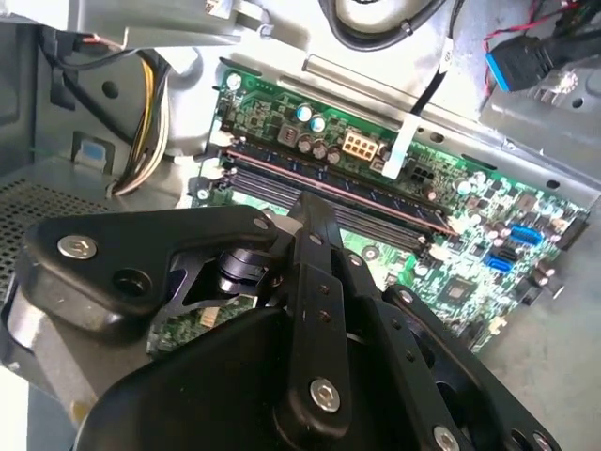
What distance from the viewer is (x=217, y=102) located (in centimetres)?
21.3

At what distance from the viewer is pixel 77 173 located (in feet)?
0.764

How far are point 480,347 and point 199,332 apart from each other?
0.724 ft

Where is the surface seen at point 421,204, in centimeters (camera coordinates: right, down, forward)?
(7.5, -1.3, 22.9)

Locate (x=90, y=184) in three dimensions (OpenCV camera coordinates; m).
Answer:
(-0.129, -0.025, 0.228)

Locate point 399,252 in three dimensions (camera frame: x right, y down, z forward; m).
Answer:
(0.068, 0.019, 0.253)

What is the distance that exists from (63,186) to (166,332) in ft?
0.447

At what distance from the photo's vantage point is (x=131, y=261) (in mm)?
72

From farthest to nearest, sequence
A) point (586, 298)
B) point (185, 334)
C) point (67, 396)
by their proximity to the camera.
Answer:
point (185, 334) → point (586, 298) → point (67, 396)

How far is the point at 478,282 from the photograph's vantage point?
26.2cm

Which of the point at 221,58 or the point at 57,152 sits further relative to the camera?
the point at 57,152

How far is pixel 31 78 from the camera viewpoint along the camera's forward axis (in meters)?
0.217

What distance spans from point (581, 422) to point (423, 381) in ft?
0.653

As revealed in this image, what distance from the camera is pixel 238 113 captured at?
0.215 metres

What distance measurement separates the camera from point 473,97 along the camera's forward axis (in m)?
0.221

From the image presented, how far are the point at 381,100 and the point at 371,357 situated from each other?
0.176 m

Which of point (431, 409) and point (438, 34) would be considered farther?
point (438, 34)

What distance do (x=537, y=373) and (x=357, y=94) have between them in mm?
213

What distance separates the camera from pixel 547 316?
246 mm

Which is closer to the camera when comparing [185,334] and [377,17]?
[377,17]

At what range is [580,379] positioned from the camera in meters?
0.212

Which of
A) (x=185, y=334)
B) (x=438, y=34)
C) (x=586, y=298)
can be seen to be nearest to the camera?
(x=438, y=34)

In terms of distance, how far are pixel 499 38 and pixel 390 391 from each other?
208 millimetres
